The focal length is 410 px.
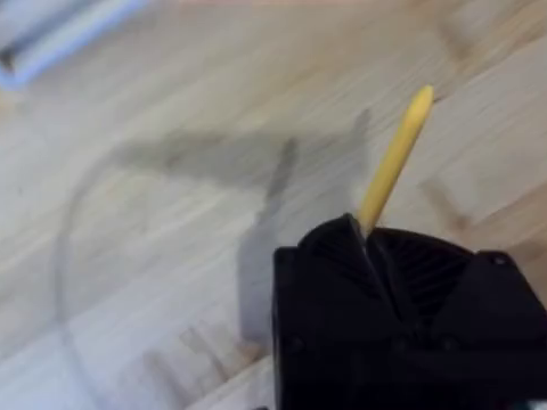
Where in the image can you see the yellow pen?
[396,161]

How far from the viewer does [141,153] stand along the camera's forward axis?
276 millimetres

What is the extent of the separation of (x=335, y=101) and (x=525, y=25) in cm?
14.8

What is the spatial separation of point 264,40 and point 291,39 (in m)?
0.018

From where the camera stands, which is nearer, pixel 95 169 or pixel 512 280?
pixel 512 280

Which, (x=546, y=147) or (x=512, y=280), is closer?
(x=512, y=280)

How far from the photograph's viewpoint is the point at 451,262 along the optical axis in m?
0.163

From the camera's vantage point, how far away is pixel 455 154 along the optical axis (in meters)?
0.297

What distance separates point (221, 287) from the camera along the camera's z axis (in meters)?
0.282

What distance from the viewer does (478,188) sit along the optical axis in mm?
299

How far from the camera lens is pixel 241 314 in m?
0.283

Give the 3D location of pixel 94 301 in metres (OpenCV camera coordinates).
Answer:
(-0.119, 0.064, 0.273)

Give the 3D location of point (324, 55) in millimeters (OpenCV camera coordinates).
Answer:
(35, -102, 286)

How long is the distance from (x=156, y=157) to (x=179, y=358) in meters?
0.136

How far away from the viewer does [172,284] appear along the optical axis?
279 millimetres

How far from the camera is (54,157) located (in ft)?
0.886

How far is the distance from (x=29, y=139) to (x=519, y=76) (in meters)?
0.340
